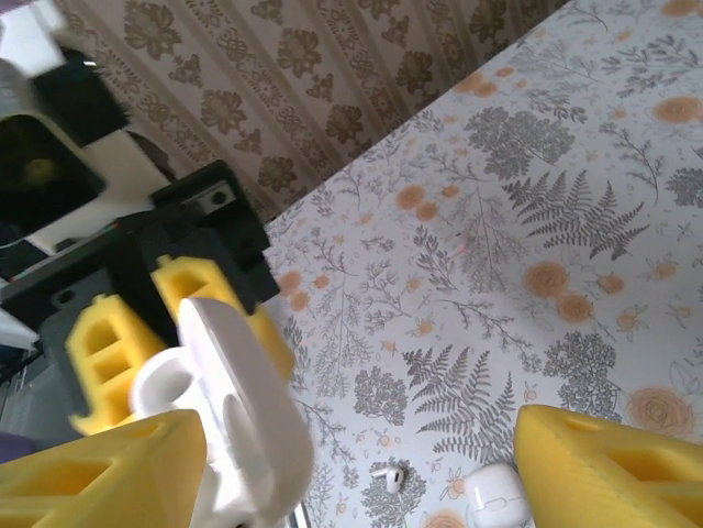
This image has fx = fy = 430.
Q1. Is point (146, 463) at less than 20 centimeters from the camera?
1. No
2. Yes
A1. 2. Yes

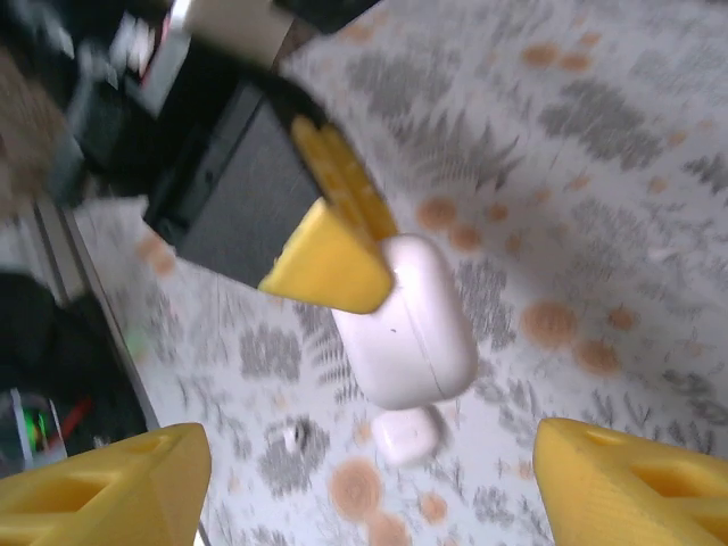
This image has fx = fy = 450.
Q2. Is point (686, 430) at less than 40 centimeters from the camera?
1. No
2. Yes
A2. 2. Yes

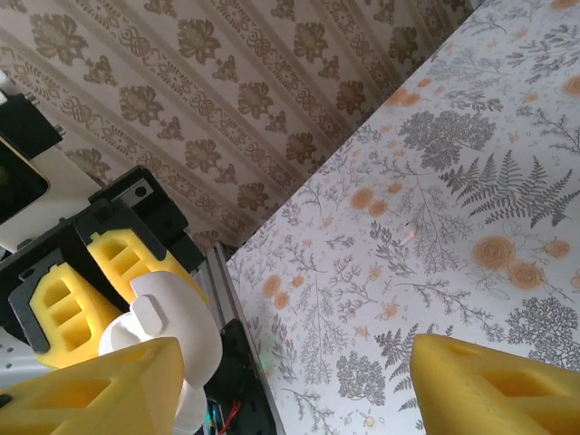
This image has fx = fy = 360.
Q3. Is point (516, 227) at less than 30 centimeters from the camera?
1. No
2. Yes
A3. 1. No

